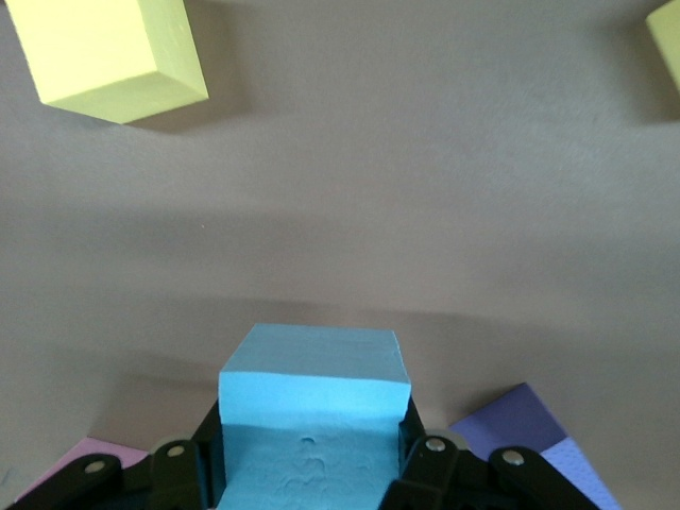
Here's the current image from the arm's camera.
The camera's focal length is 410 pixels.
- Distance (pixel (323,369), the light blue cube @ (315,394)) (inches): 0.3
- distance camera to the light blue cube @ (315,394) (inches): 4.8
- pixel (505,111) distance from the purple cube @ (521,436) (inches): 7.2
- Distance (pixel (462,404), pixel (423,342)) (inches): 2.0
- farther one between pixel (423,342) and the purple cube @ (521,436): pixel (423,342)
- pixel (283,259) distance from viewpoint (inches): 10.2
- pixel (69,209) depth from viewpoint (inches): 10.5
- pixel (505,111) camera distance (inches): 9.2
